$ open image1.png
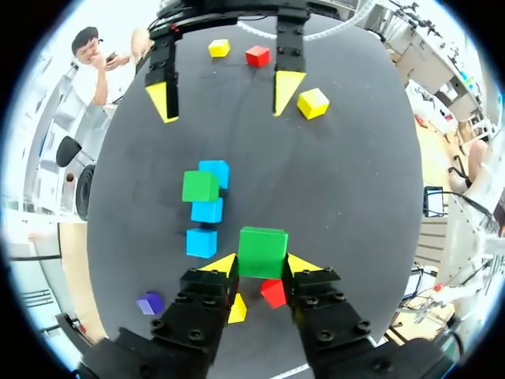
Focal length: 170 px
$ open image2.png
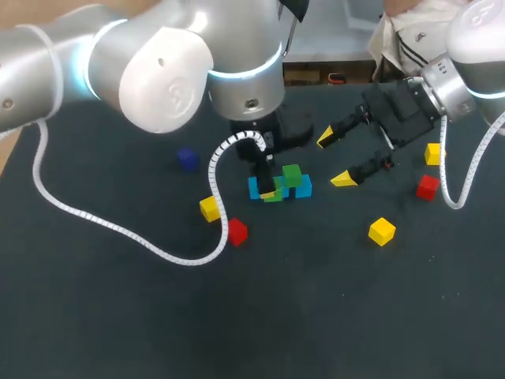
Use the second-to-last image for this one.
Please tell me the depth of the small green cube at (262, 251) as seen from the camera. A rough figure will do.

10 cm.

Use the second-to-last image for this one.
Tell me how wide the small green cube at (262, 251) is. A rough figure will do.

3 cm.

